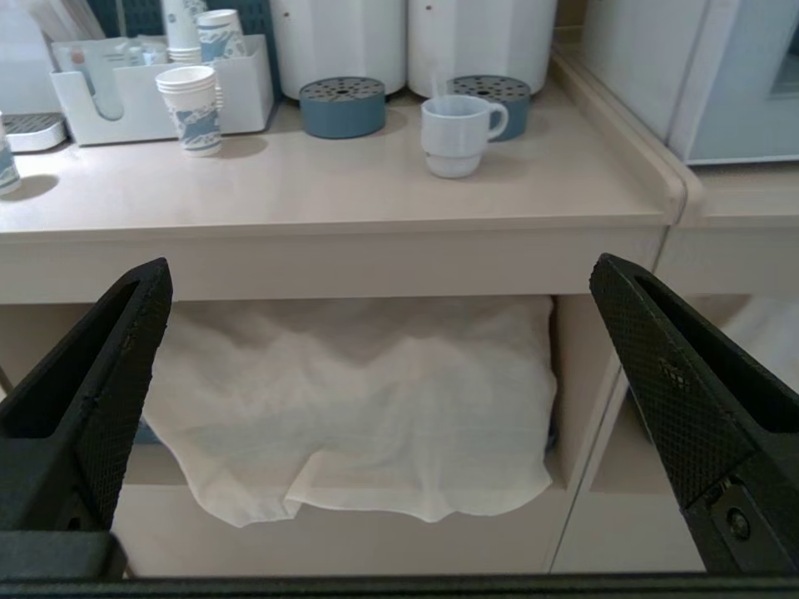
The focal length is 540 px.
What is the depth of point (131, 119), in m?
0.76
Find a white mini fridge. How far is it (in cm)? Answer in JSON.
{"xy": [647, 66], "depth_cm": 63.8}
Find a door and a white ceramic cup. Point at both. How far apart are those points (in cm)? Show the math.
Door: at (770, 91), depth ≈ 53.4 cm
White ceramic cup: at (458, 133), depth ≈ 58.4 cm
Offset in the image plane ≈ 30.0 cm
Depth offset = 58.4 − 53.4 = 5.0 cm
Straight-line distance = √(offset in the image plane² + depth offset²) = √(30.0² + 5.0²) = 30.4 cm
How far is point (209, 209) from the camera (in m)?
0.60
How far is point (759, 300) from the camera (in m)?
0.72
